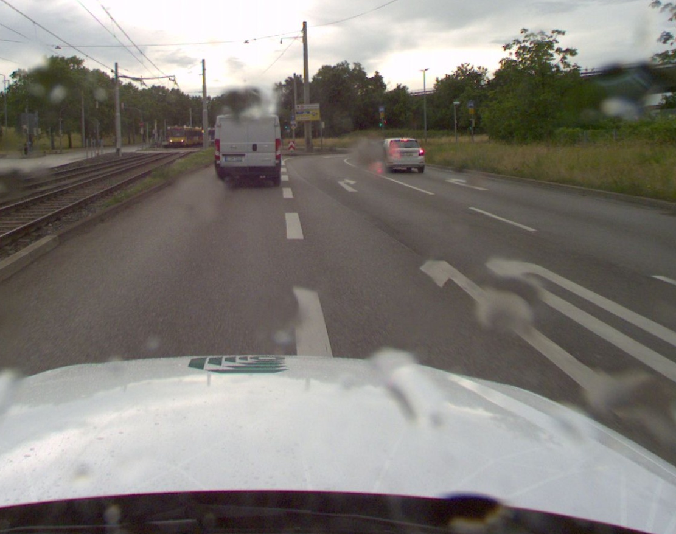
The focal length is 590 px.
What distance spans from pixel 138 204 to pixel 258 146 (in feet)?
15.7

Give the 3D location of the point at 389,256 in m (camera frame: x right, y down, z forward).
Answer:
(0.59, -0.16, 7.79)

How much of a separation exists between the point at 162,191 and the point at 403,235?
9.10 metres

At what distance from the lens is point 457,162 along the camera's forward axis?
25.7 m

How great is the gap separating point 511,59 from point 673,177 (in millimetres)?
14381

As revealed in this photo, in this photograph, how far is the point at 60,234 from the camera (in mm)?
8021

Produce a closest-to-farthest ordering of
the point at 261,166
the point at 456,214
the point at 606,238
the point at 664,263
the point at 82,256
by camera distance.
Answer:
1. the point at 82,256
2. the point at 664,263
3. the point at 606,238
4. the point at 456,214
5. the point at 261,166

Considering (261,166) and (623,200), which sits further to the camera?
(261,166)

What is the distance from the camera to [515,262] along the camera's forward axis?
7.68 meters

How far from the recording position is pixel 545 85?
26.5 meters

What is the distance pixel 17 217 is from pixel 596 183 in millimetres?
14002

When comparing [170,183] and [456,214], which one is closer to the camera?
[456,214]

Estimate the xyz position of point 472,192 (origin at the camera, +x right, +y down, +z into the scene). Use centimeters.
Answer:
(348, -204, 1676)

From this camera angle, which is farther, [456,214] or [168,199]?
[168,199]

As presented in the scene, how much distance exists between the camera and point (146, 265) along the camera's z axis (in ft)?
22.7

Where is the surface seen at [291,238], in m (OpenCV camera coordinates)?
(-0.73, -0.41, 8.89)

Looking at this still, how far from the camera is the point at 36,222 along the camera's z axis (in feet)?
33.5

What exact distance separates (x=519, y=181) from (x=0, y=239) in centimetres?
1591

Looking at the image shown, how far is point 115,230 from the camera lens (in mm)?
9380

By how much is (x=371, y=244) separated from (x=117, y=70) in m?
49.8

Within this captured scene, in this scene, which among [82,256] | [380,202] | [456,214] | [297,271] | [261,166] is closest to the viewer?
[297,271]

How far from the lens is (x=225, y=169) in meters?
16.8

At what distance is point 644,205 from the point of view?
13610mm
